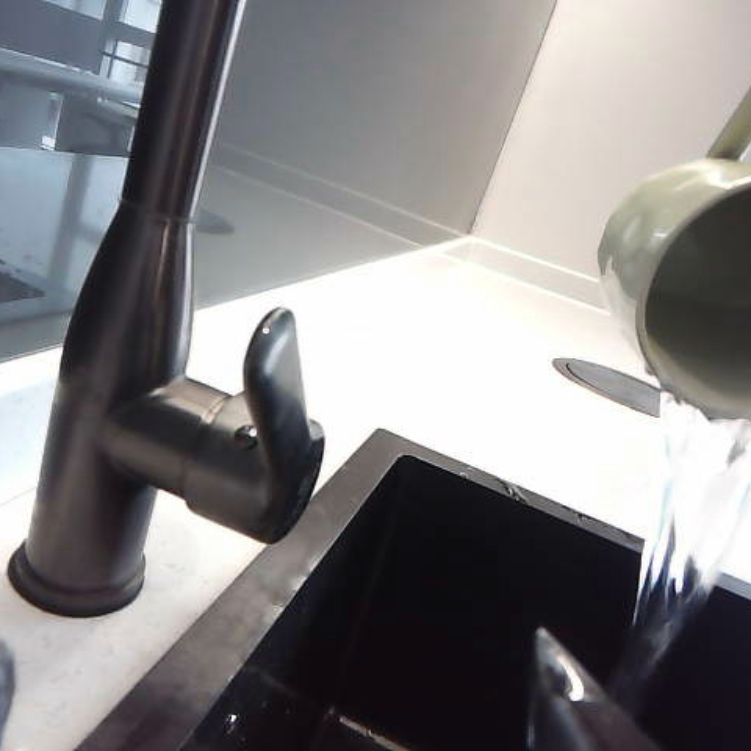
> Which side of the gripper, from the camera's view, would an incorrect description put the faucet seen at (136, 429) on, right or left?
Right.
> Sliding the camera sideways to centre the faucet seen at (136, 429), which way should it move, right or left?
Left.
